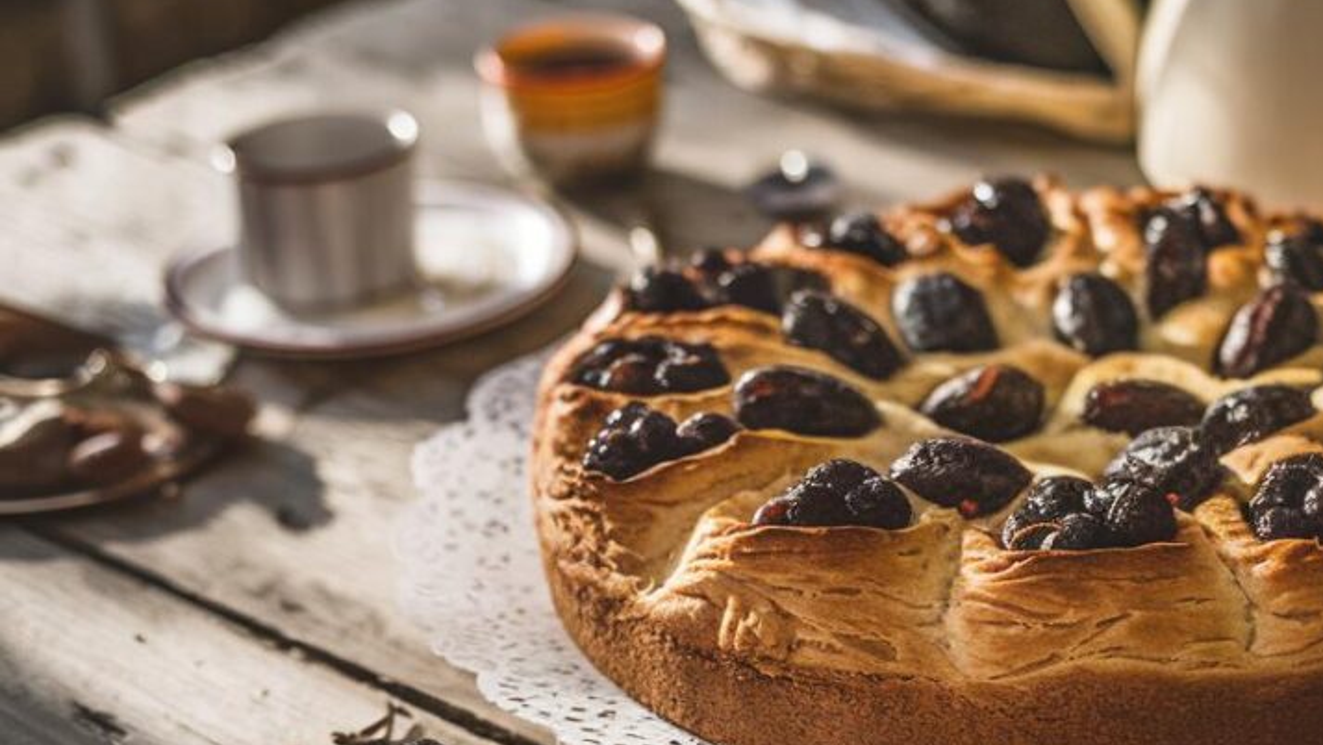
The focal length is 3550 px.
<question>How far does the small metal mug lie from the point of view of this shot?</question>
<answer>1.081 m</answer>
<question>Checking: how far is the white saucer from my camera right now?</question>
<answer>1.109 m</answer>
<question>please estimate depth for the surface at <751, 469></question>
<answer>0.897 m</answer>
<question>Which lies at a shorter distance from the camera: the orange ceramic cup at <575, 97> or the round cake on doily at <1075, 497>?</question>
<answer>the round cake on doily</answer>
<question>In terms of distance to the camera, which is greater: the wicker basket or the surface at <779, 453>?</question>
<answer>the wicker basket</answer>
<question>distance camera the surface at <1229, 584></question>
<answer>0.858 m</answer>
